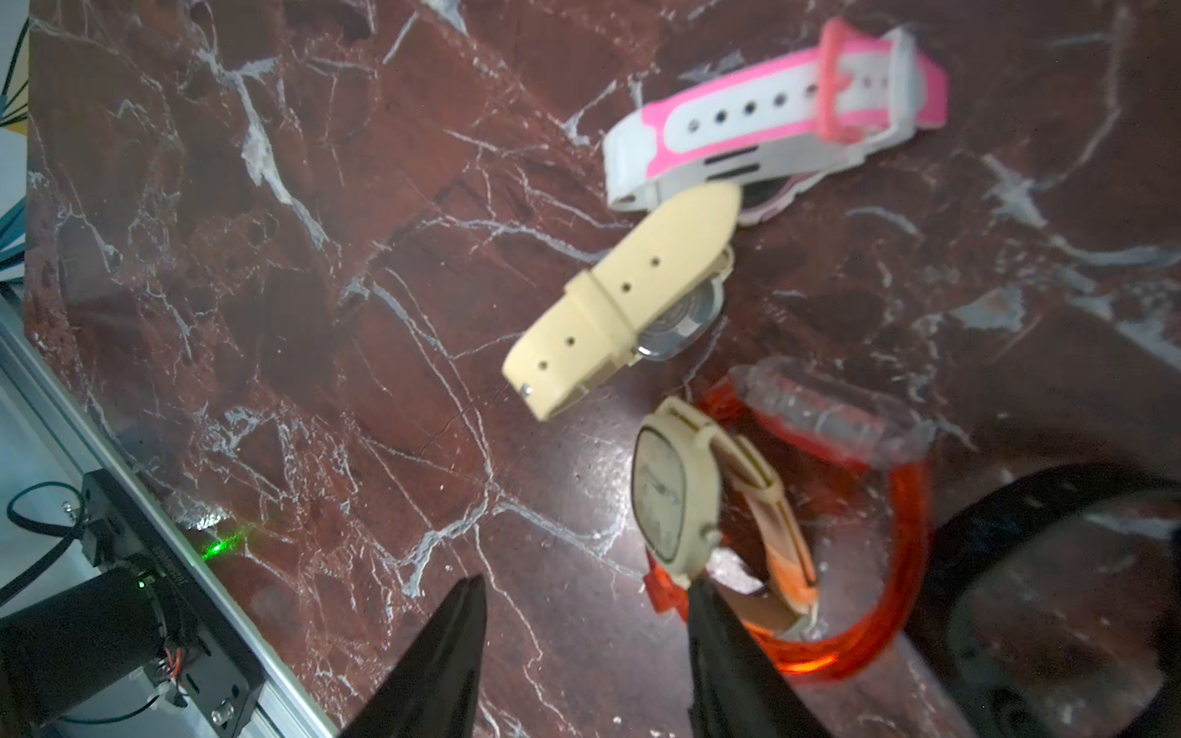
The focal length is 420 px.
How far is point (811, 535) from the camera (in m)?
0.13
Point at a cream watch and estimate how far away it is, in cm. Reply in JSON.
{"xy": [641, 303], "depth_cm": 7.7}
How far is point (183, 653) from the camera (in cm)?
27.4
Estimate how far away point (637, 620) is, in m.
0.15
